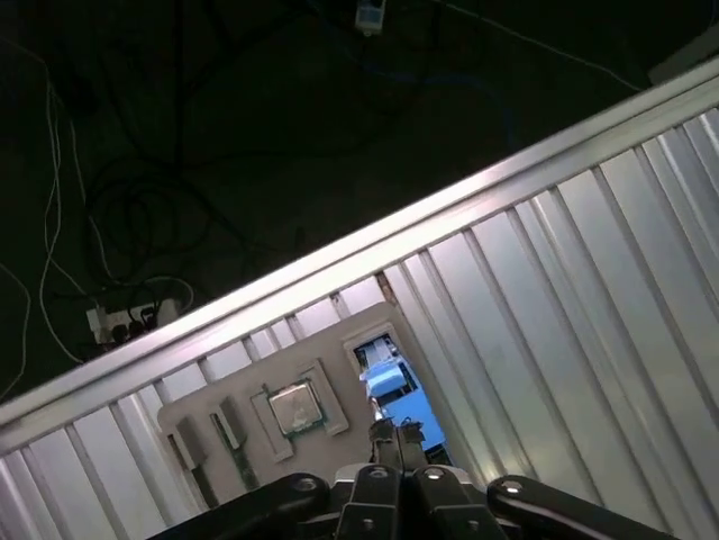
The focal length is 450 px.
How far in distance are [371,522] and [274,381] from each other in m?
0.264

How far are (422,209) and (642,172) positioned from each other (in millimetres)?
184

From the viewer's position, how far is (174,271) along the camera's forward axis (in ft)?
3.853

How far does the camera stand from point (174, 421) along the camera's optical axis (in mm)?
342

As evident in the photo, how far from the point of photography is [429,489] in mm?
108

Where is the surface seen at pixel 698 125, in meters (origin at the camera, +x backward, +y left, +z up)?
(-0.364, -0.281, 0.124)

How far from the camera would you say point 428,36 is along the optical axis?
118.1cm

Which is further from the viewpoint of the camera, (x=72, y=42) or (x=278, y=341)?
(x=72, y=42)

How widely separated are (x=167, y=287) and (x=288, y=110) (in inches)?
22.25

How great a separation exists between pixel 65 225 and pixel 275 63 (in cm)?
70.9

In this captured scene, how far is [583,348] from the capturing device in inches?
14.12

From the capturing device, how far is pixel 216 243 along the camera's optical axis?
117.2cm

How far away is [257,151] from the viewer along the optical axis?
3.842 feet

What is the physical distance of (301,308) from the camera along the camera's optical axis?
356mm

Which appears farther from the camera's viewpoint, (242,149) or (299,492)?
(242,149)

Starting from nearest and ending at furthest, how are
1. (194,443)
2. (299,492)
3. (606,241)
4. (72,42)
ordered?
(299,492) → (194,443) → (606,241) → (72,42)

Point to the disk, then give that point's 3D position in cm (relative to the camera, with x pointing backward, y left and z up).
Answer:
(388, 381), at (-19.8, -1.3, -4.7)

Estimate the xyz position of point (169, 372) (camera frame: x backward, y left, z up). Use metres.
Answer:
(-0.352, 0.152, -0.077)
